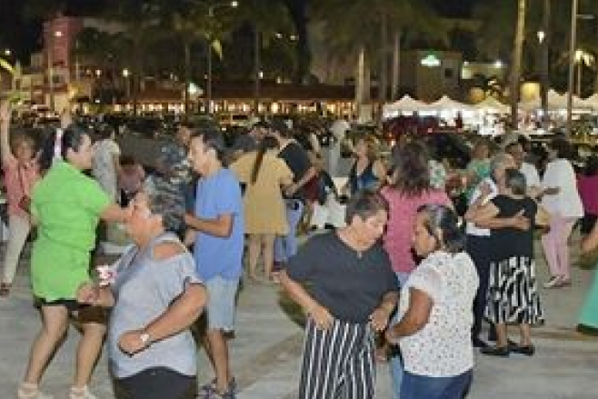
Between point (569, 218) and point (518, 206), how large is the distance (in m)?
4.13

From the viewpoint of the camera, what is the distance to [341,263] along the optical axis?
5.93m

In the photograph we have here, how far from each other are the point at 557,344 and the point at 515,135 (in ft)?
48.1

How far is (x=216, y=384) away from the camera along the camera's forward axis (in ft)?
26.2

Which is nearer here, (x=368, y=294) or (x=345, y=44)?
(x=368, y=294)

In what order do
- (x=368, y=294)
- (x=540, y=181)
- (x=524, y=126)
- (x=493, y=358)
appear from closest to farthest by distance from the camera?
(x=368, y=294)
(x=493, y=358)
(x=540, y=181)
(x=524, y=126)

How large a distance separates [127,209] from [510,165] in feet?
15.3

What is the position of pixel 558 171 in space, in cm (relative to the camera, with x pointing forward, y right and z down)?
(1326, 284, -31)

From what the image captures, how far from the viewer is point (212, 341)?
306 inches

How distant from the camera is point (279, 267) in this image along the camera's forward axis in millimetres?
13673

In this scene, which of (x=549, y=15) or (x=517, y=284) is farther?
(x=549, y=15)

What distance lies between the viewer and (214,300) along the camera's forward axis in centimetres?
770

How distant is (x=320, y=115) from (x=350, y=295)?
230 feet

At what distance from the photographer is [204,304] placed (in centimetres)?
494

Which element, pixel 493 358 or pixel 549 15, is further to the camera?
pixel 549 15

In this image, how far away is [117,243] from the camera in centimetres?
1573

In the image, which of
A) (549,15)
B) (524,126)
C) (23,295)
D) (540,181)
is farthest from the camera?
(549,15)

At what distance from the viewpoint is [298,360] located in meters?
9.36

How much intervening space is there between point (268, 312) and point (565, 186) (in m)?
3.86

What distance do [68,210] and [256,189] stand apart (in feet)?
17.1

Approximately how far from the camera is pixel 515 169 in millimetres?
9374

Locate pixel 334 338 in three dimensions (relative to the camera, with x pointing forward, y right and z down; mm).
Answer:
(6114, 183, 709)

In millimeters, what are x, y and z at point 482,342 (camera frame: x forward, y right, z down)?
(9844, 1500, 1170)
